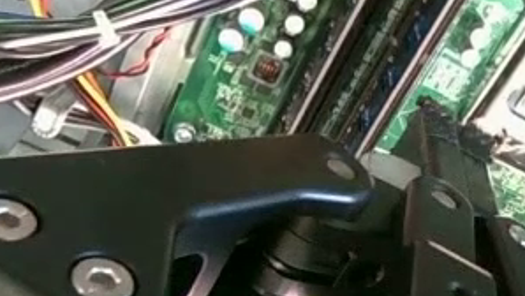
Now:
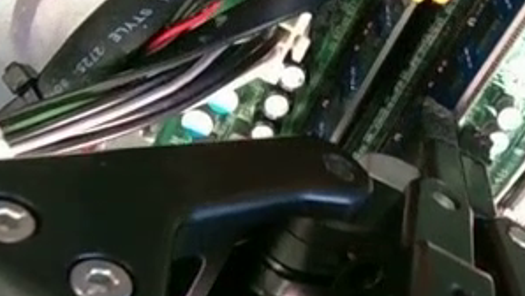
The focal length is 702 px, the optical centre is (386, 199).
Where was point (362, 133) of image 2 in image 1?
[361, 51]
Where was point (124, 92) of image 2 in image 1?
out of view
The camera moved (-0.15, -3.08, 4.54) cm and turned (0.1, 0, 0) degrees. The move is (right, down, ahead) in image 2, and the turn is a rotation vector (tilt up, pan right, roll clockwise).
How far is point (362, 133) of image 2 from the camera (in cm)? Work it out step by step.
Match in image 1: (361, 51)
Lens distortion: small
Corrected for the turn = (361, 51) rotated by (-0.1, 0, 0) degrees = (361, 52)
Parallax in y = 52 - 133 = -81 px
Pixels from centre = 52 - 199 = -147 px
Depth = (focal length * move down - pixels from centre * move ahead) / parallax = (702 * (-3.08) - (-147) * 4.54) / (-81) = (-2162.16 - (-667.38)) / (-81) = -1494.78 / (-81) = 18.5 cm
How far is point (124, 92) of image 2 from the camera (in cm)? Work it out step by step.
Match in image 1: out of view, so can't triangulate
Depth by eye: about 11.6 cm
